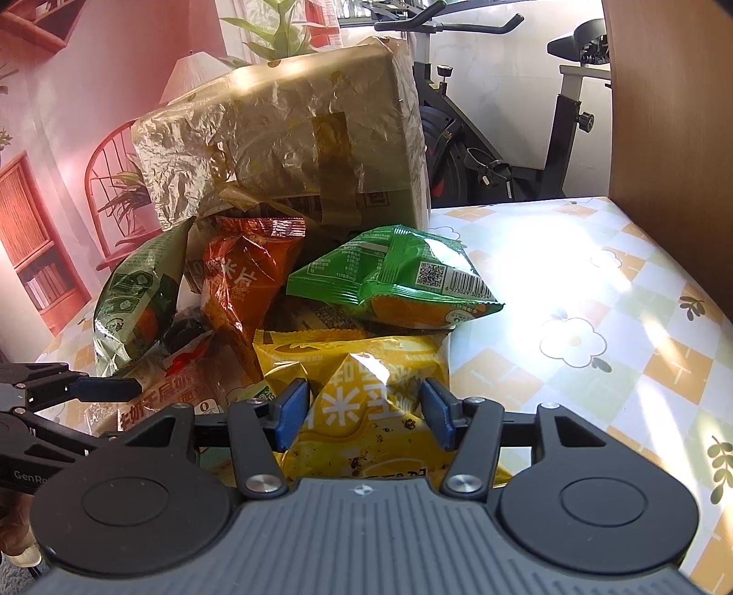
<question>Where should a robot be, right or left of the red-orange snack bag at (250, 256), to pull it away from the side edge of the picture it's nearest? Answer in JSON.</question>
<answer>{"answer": "right"}</answer>
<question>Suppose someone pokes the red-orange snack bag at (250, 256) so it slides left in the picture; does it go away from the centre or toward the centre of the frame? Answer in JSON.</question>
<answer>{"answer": "away from the centre"}</answer>
